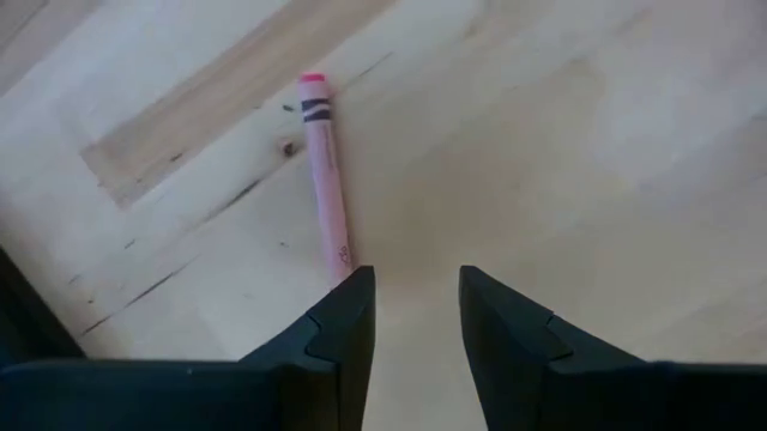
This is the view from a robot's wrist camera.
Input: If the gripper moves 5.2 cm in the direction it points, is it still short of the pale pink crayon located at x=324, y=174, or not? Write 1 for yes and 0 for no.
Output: 0
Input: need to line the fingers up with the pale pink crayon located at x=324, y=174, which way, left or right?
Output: left
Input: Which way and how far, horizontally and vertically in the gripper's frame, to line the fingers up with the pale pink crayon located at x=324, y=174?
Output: left: 3.0 cm and up: 2.6 cm
